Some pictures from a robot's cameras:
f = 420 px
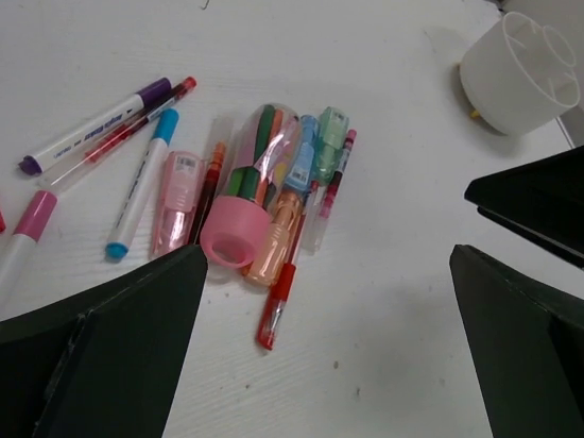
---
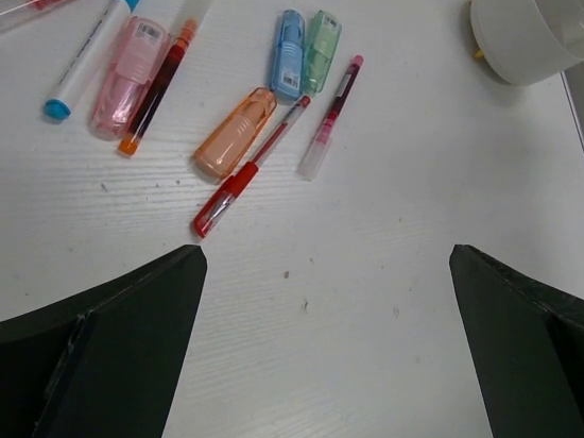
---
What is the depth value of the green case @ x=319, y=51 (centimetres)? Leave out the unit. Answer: 35.7
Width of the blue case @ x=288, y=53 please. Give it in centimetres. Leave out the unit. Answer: 2.5
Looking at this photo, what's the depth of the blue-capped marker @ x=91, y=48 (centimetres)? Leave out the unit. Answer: 25.0
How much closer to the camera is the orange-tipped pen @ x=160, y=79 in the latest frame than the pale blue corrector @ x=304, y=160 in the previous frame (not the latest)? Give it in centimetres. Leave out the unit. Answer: 9.1
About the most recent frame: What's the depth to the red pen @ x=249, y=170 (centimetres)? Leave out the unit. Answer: 29.5
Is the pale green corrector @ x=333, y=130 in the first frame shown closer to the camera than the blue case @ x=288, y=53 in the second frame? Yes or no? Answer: No.
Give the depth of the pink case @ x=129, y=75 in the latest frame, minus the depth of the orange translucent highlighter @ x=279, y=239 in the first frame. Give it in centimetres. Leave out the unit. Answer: -6.2
